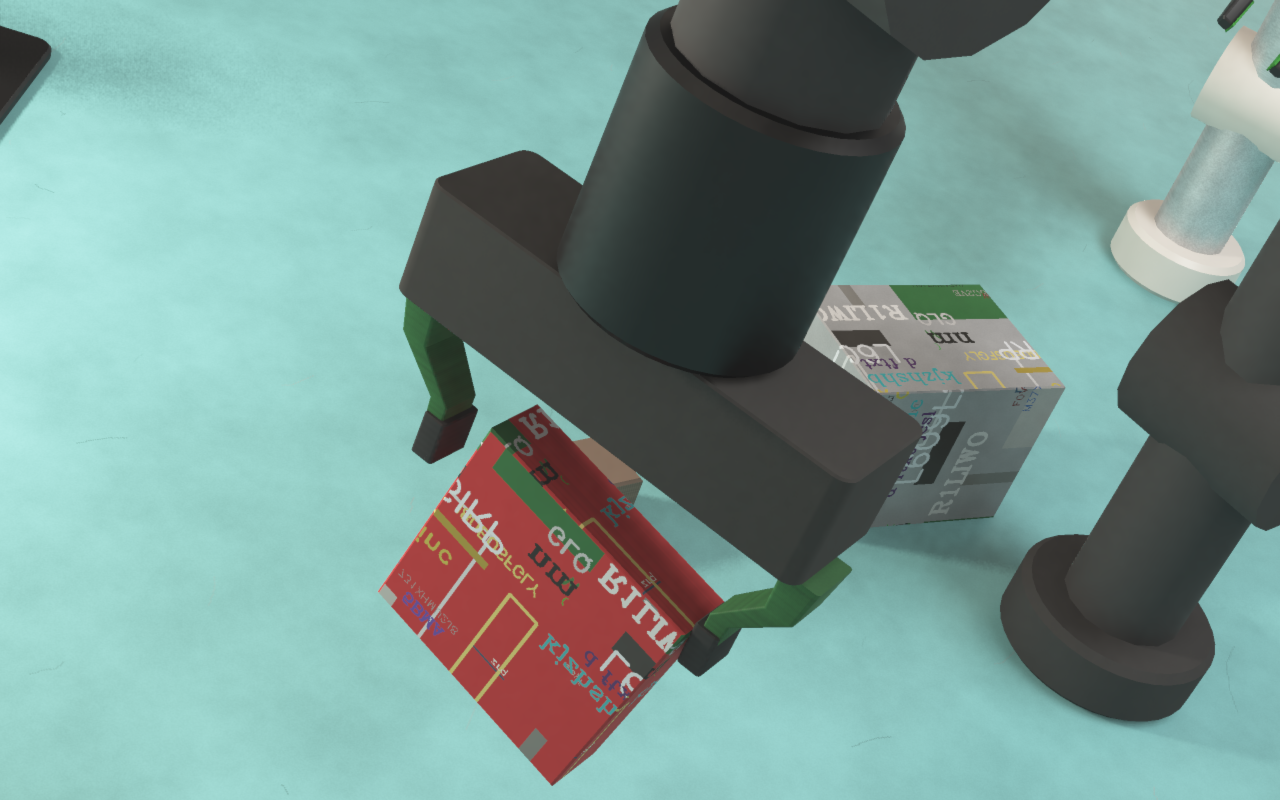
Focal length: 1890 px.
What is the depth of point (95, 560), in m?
0.826
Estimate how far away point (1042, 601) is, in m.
0.951
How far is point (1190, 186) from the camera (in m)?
1.299
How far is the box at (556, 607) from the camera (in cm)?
59.2
